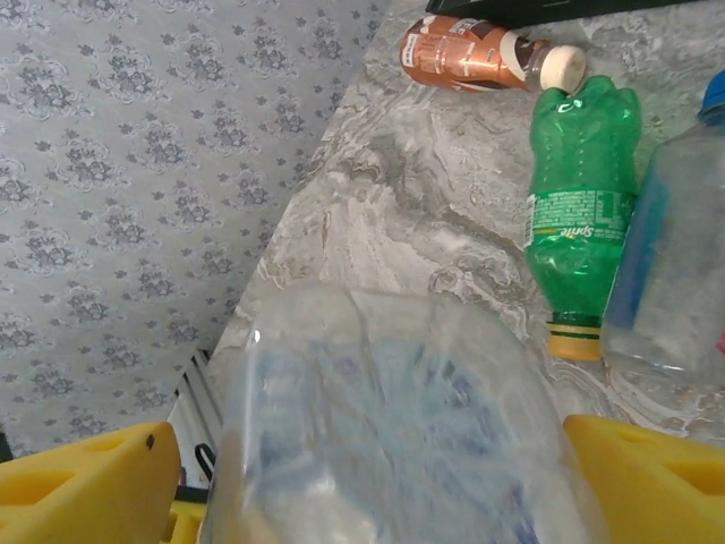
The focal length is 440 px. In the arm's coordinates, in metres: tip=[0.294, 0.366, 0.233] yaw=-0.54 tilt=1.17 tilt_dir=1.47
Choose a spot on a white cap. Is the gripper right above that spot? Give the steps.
White cap: at (564, 62)
Going straight down, the gripper lands at: (668, 491)
Error right in the image ≈ 0.035 m (measured parallel to the ground, though from here the point appears left of the landing spot)
Error up in the image ≈ 0.270 m
Image right, in the arm's axes = (cos(yaw), sin(yaw)) = (cos(-0.54), sin(-0.54)) = (0.858, -0.514)
Image up, in the arm's axes = (-sin(yaw), cos(yaw)) = (0.514, 0.858)
Move = error right × image right + error up × image up = 0.035 × (0.858, -0.514) + 0.270 × (0.514, 0.858) = (0.169, 0.214) m
Goal = tip + move = (0.294, 0.366) + (0.169, 0.214) = (0.463, 0.580) m
Distance to move = √(0.169² + 0.214²) = 0.273 m
Lined up (within 0.02 m)? 0.273 ≥ 0.02, so no
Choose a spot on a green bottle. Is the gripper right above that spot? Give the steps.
Green bottle: at (585, 133)
Going straight down, the gripper lands at: (668, 491)
Error right in the image ≈ 0.035 m (measured parallel to the ground, though from here the point appears left of the landing spot)
Error up in the image ≈ 0.176 m
Image right, in the arm's axes = (cos(yaw), sin(yaw)) = (cos(-0.54), sin(-0.54)) = (0.858, -0.514)
Image up, in the arm's axes = (-sin(yaw), cos(yaw)) = (0.514, 0.858)
Move = error right × image right + error up × image up = 0.035 × (0.858, -0.514) + 0.176 × (0.514, 0.858) = (0.120, 0.133) m
Goal = tip + move = (0.294, 0.366) + (0.120, 0.133) = (0.414, 0.499) m
Distance to move = √(0.120² + 0.133²) = 0.179 m
Lined up (within 0.02 m)? 0.179 ≥ 0.02, so no
